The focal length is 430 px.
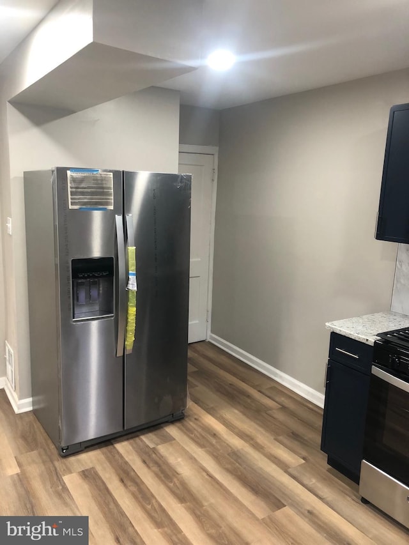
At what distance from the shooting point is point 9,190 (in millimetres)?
2922

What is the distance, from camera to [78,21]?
1.73 m

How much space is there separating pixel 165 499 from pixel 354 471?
43.0 inches

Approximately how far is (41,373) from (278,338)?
78.6 inches

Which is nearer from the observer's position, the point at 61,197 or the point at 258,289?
the point at 61,197

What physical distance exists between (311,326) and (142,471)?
172cm

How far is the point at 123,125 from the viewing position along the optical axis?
324 centimetres

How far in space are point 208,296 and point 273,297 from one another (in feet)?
3.33

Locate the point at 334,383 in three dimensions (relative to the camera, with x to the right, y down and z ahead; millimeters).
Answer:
(773, 661, 2580)

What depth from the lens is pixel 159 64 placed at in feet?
6.26

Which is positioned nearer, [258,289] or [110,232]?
[110,232]

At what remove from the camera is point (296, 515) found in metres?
2.29

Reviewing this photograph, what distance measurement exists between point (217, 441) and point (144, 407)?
0.55 m

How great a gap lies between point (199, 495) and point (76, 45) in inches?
90.8

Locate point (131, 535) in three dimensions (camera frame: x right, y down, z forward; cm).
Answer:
(-36, 128, 211)

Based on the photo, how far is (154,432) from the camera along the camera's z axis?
3.01 m

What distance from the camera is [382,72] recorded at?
2.81 m

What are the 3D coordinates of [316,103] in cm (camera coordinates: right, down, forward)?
(85, -130, 332)

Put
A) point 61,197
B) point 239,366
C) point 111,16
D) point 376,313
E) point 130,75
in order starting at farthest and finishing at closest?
1. point 239,366
2. point 376,313
3. point 61,197
4. point 130,75
5. point 111,16

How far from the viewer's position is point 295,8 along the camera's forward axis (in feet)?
6.18

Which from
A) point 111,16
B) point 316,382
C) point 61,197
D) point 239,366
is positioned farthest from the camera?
point 239,366

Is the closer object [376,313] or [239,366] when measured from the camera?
[376,313]

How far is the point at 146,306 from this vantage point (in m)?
2.81
